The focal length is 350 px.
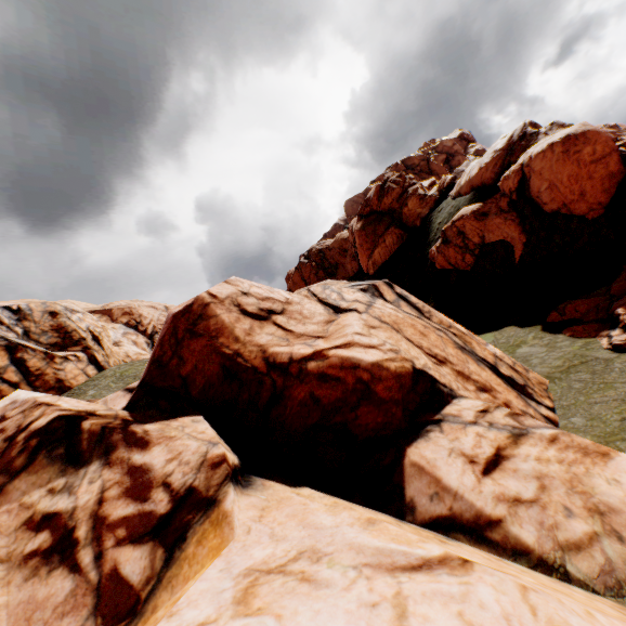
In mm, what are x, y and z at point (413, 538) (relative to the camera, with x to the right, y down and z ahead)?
(1124, 2532, 3956)

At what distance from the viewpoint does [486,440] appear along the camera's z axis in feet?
22.0

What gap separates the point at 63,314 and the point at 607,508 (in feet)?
185

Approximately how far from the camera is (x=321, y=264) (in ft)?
205

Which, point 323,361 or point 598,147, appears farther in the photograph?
point 598,147

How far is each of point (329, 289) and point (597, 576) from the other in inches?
357

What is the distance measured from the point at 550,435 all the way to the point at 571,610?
4361 mm

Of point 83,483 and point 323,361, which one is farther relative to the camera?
point 323,361

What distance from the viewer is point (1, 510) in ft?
17.9

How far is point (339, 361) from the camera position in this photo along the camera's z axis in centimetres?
779

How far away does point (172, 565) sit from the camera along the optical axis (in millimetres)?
4549

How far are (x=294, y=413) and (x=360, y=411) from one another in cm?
147

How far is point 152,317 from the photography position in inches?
2832

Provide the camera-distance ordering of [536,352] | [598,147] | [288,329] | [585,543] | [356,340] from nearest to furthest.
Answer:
[585,543] → [356,340] → [288,329] → [536,352] → [598,147]

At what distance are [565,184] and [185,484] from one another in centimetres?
2401

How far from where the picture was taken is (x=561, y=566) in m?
4.66

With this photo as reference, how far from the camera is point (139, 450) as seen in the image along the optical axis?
20.0ft

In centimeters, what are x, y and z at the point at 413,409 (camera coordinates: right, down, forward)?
(222, 214, 773)

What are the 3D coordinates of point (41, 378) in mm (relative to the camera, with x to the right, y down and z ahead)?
(-30703, 7396, 39418)

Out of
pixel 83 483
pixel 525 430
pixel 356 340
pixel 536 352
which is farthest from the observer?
pixel 536 352

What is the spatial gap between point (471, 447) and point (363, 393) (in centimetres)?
224

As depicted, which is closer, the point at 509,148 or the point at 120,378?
the point at 509,148

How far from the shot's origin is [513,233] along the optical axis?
2308 cm
